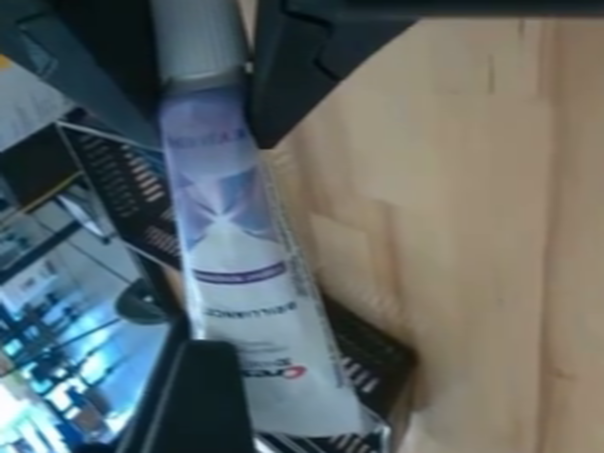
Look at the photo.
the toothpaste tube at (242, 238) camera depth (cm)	9.9
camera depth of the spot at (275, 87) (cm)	7.7
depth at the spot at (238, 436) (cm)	10.3
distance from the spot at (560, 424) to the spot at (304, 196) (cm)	17.6
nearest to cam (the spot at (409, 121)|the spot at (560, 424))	spot at (409, 121)
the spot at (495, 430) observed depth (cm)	32.9
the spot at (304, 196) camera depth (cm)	31.7
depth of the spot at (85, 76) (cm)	7.2
